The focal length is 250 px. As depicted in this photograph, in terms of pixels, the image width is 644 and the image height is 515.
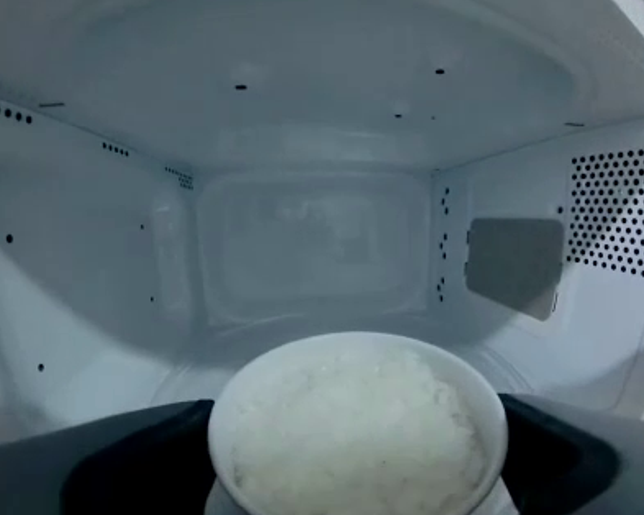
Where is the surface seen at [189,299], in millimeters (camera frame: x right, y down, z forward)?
(-143, 42, 253)

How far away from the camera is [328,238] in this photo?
0.276m

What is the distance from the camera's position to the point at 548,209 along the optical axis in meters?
0.124

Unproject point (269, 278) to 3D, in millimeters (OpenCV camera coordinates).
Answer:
(-59, 22, 277)

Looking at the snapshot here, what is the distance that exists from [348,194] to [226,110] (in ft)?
0.504

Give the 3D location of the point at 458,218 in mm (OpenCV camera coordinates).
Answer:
(139, -43, 232)

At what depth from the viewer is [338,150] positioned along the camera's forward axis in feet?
0.728

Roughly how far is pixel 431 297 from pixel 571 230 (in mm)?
189

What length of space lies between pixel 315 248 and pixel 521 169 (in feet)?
0.689

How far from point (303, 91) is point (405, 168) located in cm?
15.5

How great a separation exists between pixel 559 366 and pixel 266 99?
256 millimetres

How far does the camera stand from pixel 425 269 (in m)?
0.284

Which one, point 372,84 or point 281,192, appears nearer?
point 372,84

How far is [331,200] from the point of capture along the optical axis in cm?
27.2

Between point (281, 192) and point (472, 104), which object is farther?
point (281, 192)

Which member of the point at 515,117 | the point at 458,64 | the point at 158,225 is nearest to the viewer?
the point at 458,64

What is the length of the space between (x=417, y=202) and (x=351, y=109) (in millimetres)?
155

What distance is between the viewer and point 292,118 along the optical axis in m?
0.170

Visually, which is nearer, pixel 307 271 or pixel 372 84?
pixel 372 84

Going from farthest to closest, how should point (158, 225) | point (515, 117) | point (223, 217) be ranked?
point (223, 217), point (158, 225), point (515, 117)

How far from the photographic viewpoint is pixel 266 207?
0.881 feet

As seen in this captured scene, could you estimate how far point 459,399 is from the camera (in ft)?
0.252

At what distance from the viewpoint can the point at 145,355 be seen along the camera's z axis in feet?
0.582
